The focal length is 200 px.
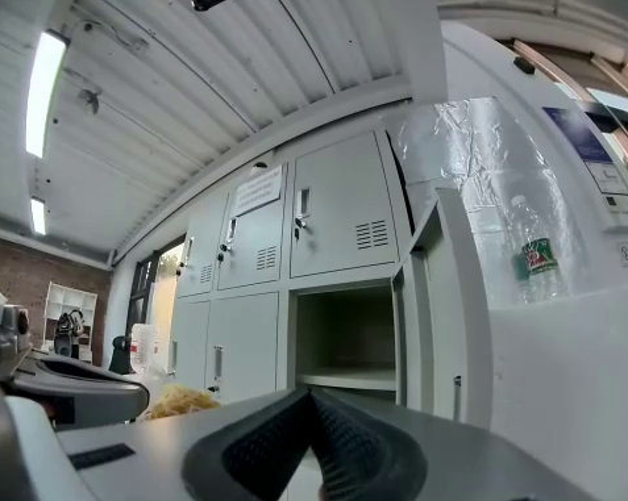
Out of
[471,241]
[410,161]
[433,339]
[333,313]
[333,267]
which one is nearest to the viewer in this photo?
[471,241]

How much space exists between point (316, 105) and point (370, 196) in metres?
1.358

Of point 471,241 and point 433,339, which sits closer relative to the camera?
point 471,241

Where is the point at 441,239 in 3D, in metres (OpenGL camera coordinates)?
(0.125, 0.014, -0.179)

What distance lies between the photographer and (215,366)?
1.596 feet

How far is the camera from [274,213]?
597 millimetres

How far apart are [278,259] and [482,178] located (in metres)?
0.565

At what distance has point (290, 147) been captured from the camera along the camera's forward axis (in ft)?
4.985

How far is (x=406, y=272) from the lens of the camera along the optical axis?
0.262 m

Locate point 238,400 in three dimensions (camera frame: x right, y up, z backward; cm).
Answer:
(-20.0, -38.3, -40.9)

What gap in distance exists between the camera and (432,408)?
0.518 ft

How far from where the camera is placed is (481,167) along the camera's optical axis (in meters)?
0.420

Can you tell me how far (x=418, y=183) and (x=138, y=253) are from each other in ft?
13.014

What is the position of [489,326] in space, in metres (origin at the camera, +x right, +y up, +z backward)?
(0.117, -0.046, -0.100)

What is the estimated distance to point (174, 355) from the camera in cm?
59.8

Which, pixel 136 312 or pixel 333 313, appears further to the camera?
pixel 136 312

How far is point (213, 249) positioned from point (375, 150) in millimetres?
614

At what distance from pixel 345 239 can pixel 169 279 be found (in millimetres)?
2643

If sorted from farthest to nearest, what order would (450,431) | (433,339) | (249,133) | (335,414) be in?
(249,133), (433,339), (335,414), (450,431)

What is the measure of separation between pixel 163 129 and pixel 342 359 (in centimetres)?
223.8

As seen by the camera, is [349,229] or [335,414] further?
[349,229]

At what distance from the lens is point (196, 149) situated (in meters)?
1.713

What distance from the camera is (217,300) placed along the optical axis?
0.578 m
